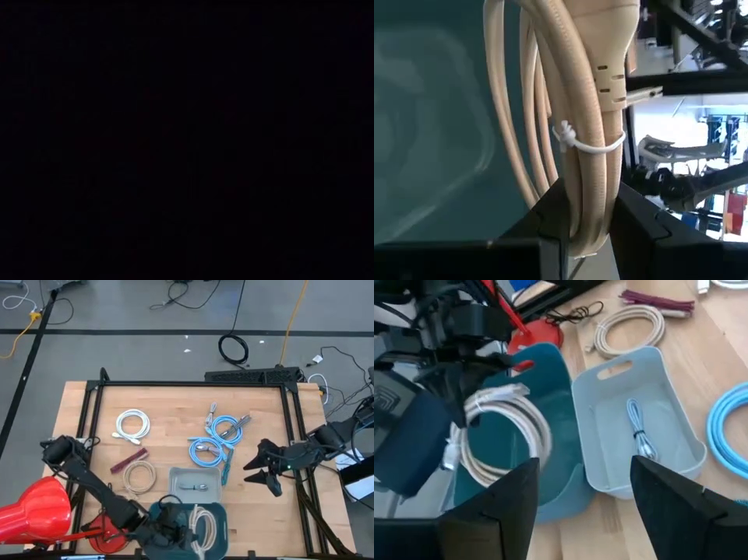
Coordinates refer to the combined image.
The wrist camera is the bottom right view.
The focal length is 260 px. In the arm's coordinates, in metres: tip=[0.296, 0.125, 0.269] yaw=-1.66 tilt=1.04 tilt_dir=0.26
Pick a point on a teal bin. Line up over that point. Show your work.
Teal bin: at (543, 383)
Where the gripper would land: (679, 546)
Gap right in the image: about -0.169 m
Gap up in the image: about 0.292 m
Image right, in the arm's axes = (cos(yaw), sin(yaw)) = (cos(-1.66), sin(-1.66)) = (-0.089, -0.996)
Image up, in the arm's axes = (-sin(yaw), cos(yaw)) = (0.996, -0.089)
Move = gap right * image right + gap up * image up = -0.169 * (-0.089, -0.996) + 0.292 * (0.996, -0.089) = (0.306, 0.142) m
Goal = tip + move = (0.296, 0.125) + (0.306, 0.142) = (0.602, 0.267) m
Distance to move = sqrt(0.306^2 + 0.142^2) = 0.337 m
Lined up already (within 0.02 m)? 0.337 >= 0.02, so no
